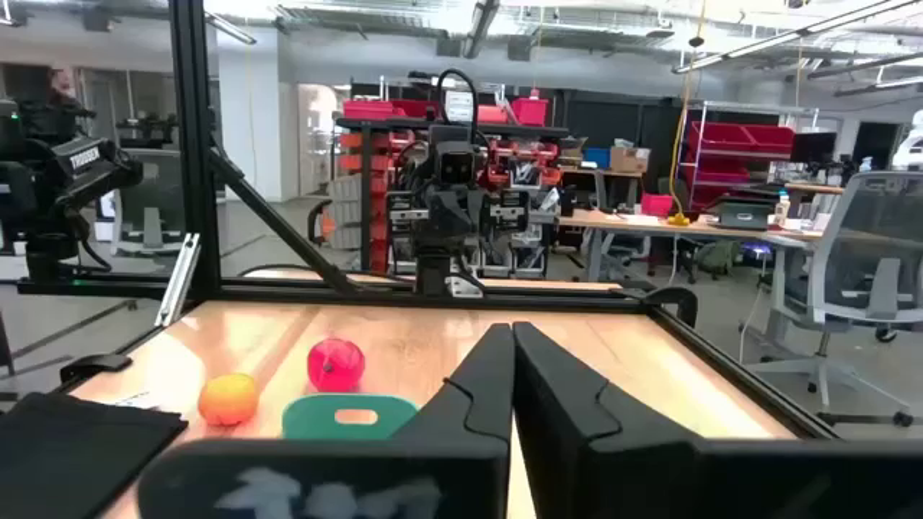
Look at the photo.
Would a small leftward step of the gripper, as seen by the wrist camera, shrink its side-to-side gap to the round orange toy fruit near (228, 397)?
Yes
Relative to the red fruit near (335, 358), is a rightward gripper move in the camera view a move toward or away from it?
Away from
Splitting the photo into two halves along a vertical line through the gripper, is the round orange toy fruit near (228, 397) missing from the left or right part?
Right
